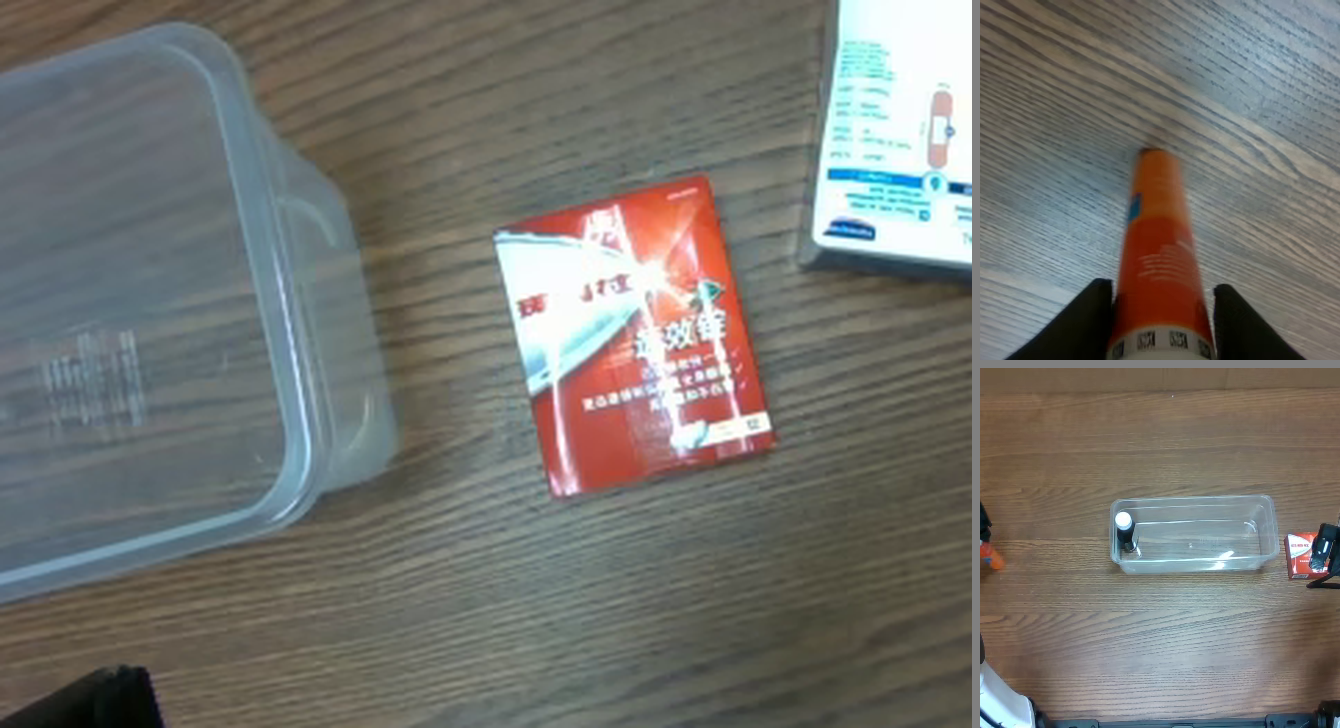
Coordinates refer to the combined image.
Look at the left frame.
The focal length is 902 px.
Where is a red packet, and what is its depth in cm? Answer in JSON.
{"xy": [632, 333], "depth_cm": 27.6}
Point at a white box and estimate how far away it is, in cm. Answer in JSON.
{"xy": [965, 90], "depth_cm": 26.2}
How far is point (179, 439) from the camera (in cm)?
32.6
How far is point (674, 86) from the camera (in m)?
0.309
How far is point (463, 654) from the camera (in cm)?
30.9
